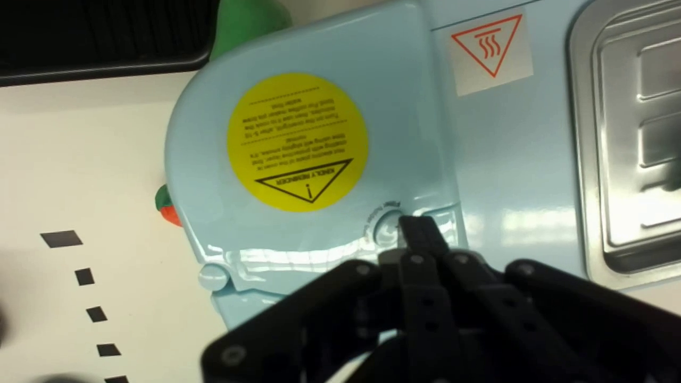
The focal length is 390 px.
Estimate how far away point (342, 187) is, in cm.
18.7
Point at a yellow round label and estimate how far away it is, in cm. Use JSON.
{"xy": [298, 140], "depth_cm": 17.9}
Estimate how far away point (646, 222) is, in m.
0.214
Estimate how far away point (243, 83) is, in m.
0.171
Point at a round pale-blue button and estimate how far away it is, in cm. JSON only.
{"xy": [387, 230], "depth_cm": 19.4}
